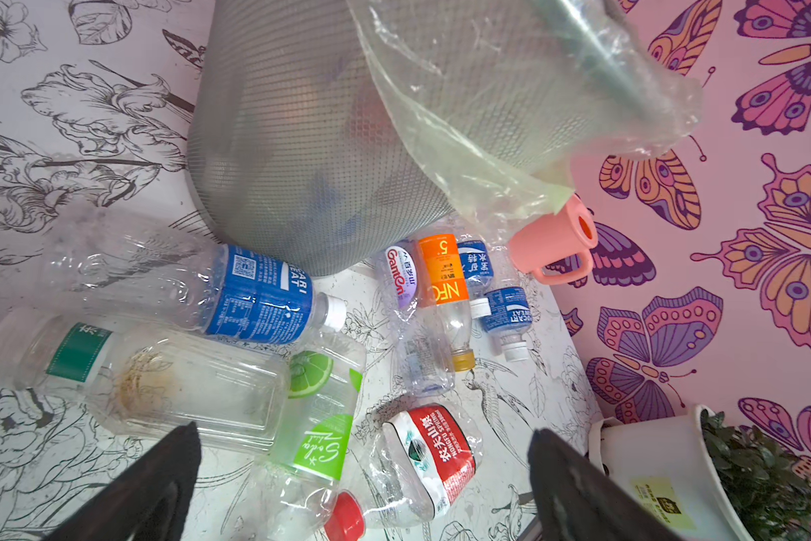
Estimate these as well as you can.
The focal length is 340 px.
After turning the image 90 degrees counterclockwise, is the blue-label bottle at (x=254, y=294) below or above the crushed red-label bottle at (x=431, y=455)?

below

Is it untrue that the blue-label bottle at (x=254, y=294) is not left of the crushed red-label bottle at (x=431, y=455)?

yes

Plotting raw top-origin pixel (x, y) centers on a standard y-up chart, which point sits nearer the chart's bottom, the green-label bottle at (x=321, y=429) or the blue-label bottle at (x=254, y=294)?

the blue-label bottle

